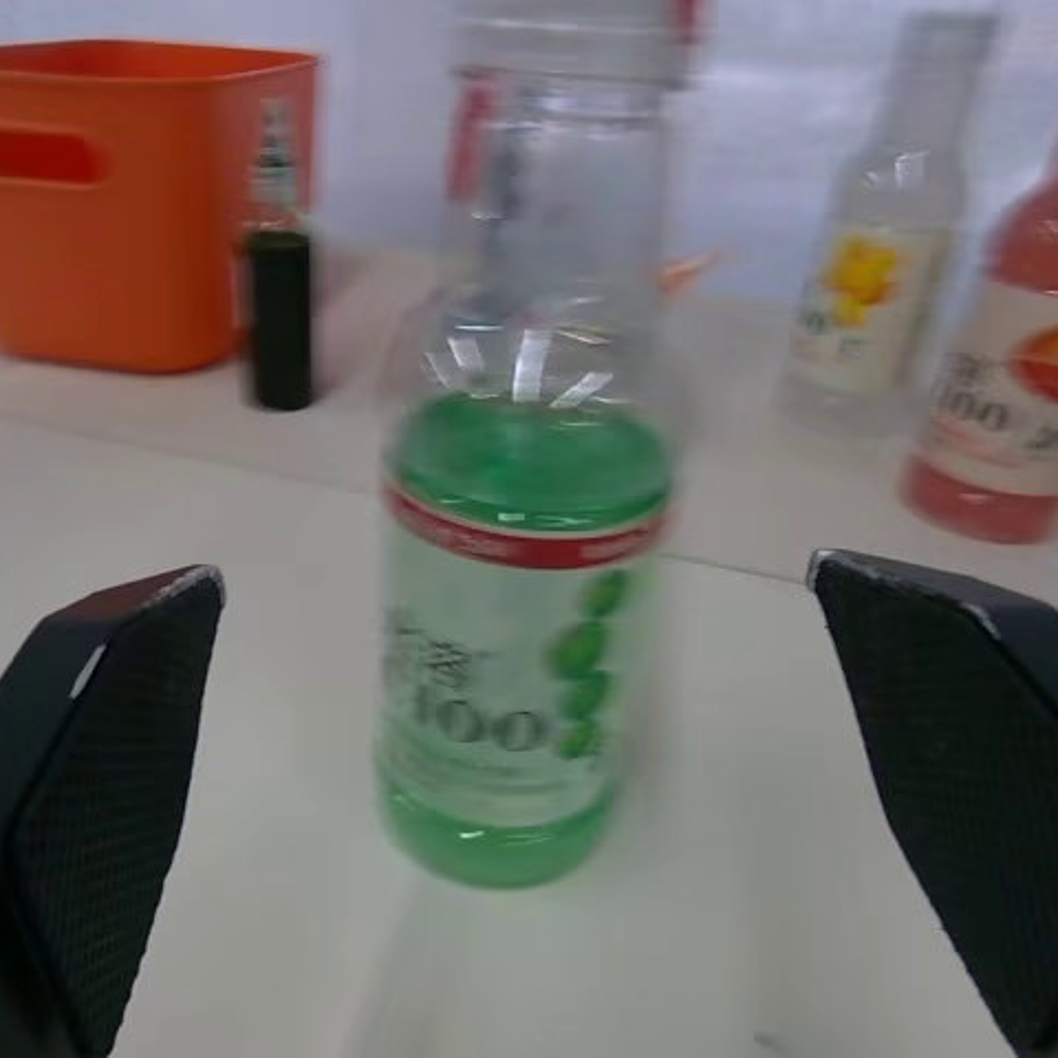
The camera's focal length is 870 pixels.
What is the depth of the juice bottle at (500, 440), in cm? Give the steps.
True size: about 5.4 cm
Opposite edges: (393, 437), (664, 445)
Size in the image = sqrt((664 - 393)^2 + (445 - 437)^2) = 271 px
Distance = focal length * true size / size in the image = 870 * 5.4 / 271 = 17.3 cm
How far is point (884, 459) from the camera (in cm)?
43.4
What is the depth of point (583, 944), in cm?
20.4
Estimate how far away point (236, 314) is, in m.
0.480
